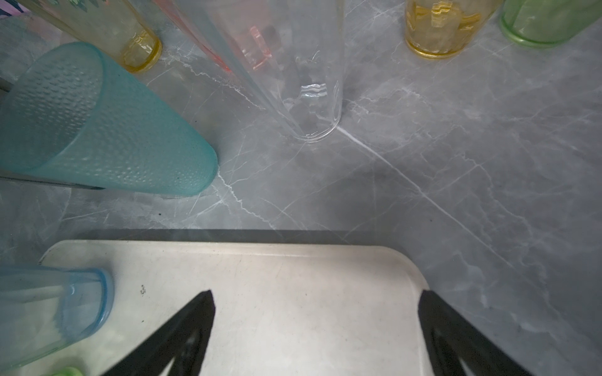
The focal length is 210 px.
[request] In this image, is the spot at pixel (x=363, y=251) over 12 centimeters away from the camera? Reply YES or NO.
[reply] YES
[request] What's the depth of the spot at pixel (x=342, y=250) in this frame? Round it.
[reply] about 17 centimeters
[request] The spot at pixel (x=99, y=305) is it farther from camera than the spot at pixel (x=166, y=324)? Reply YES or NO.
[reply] YES
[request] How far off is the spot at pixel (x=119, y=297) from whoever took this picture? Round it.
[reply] about 21 centimeters
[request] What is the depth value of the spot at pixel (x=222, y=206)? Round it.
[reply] about 21 centimeters
